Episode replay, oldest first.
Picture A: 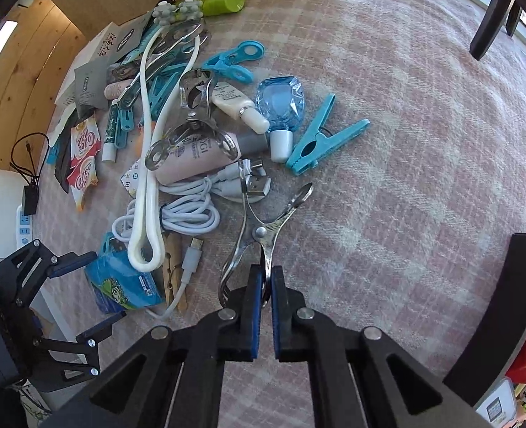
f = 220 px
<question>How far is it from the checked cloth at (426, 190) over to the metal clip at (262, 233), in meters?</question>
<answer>0.102m</answer>
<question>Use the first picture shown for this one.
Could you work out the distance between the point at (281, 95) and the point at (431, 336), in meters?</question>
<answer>0.186m</answer>
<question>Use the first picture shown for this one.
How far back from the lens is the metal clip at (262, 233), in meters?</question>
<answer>0.118m</answer>
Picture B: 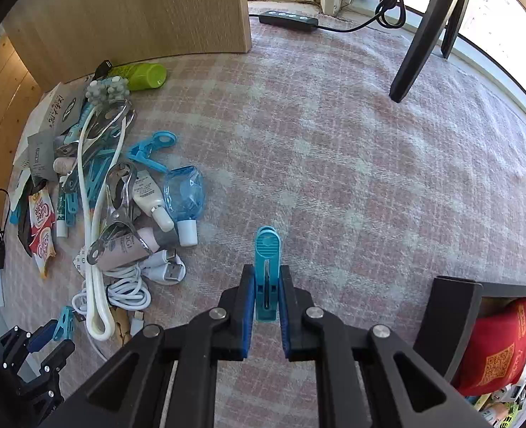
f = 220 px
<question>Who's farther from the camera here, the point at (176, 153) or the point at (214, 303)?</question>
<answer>the point at (176, 153)</answer>
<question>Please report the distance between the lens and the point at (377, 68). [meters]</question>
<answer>0.157m</answer>
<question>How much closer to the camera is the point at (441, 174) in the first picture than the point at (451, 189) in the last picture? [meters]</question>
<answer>0.032m</answer>
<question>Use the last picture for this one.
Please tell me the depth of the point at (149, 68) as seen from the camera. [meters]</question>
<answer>0.158m</answer>
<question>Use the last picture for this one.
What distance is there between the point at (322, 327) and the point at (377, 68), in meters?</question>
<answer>0.221m</answer>
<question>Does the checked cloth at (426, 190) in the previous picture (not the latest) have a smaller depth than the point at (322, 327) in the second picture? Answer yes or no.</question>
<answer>no</answer>
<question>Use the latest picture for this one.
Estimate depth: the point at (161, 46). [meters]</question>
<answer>0.174m</answer>
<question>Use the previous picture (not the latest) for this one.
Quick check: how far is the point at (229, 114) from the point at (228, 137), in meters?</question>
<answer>0.020m</answer>
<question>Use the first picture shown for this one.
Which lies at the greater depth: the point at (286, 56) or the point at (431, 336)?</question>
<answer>the point at (286, 56)</answer>
